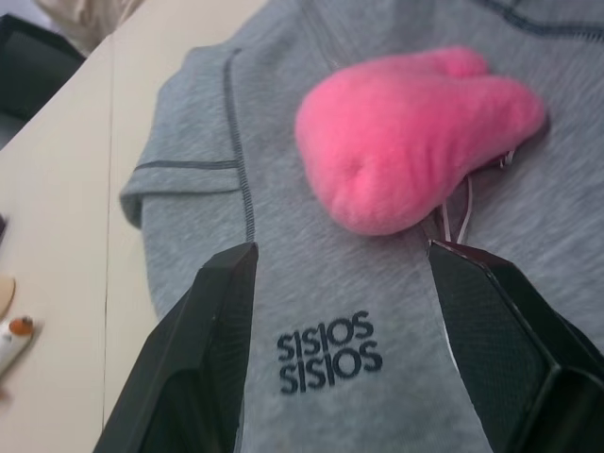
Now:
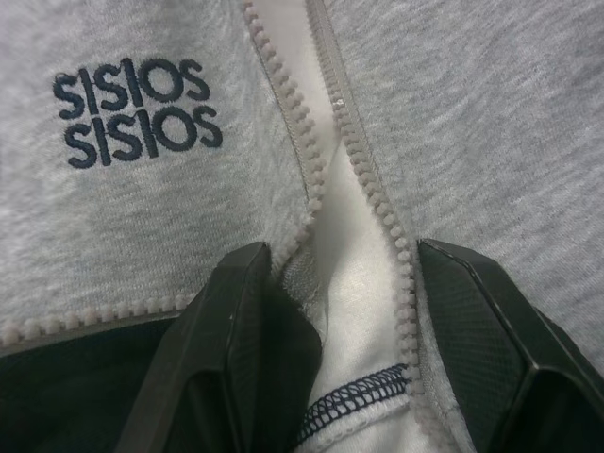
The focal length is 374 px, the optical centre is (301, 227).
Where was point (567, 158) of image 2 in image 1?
out of view
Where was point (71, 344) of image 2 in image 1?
out of view
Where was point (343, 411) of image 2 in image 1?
out of view
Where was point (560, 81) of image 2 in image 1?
out of view
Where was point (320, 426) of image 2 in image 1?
out of view
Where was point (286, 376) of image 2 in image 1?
out of view
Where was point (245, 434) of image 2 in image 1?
on the gripper
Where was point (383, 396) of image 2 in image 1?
out of view
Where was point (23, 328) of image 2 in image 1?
out of view
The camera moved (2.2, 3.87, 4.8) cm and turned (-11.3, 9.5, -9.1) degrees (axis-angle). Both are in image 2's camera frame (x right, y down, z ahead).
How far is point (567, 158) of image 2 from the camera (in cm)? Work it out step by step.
In image 1: out of view, so can't triangulate
Depth ≈ 10.1 cm
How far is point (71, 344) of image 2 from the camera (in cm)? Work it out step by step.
In image 1: out of view, so can't triangulate
Depth ≈ 8.4 cm
